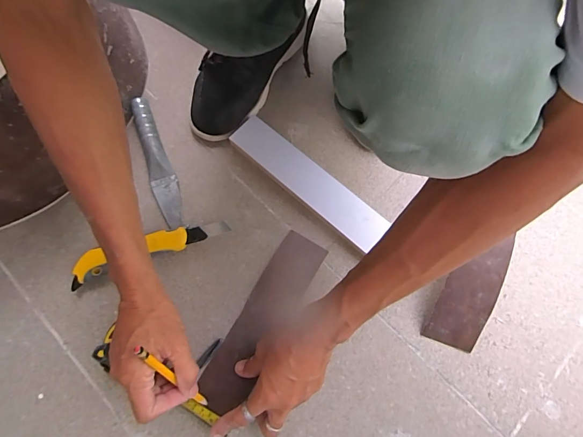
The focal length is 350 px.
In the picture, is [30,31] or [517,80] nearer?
[517,80]

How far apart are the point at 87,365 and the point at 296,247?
29.3cm

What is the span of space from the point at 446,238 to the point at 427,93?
0.429 ft

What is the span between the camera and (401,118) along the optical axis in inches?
6.90

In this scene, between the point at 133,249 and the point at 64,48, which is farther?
the point at 133,249

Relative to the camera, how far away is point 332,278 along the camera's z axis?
464mm

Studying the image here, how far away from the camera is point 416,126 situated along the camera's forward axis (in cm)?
17.8

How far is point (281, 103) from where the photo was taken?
53.3cm

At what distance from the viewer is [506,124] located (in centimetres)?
17.3

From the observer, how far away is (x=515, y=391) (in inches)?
16.94

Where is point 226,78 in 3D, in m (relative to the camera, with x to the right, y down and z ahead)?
(-0.090, -0.195, 0.492)

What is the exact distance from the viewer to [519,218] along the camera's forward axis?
0.766 ft

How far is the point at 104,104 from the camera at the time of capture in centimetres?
30.4

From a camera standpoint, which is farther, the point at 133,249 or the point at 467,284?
the point at 467,284

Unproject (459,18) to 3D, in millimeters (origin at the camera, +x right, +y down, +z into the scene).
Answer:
(73, -87, 153)

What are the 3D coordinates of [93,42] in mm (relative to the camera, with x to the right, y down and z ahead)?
(-165, -147, 294)

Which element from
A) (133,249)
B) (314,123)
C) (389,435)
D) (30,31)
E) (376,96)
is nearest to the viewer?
(376,96)

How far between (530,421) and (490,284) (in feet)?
0.562

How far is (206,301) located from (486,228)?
0.333m

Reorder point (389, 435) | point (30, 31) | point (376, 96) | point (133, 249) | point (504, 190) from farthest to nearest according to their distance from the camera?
point (389, 435) → point (133, 249) → point (30, 31) → point (504, 190) → point (376, 96)

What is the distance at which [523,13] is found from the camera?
0.153 metres

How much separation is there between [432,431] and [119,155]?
0.456 m

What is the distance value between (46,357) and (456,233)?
1.578 feet
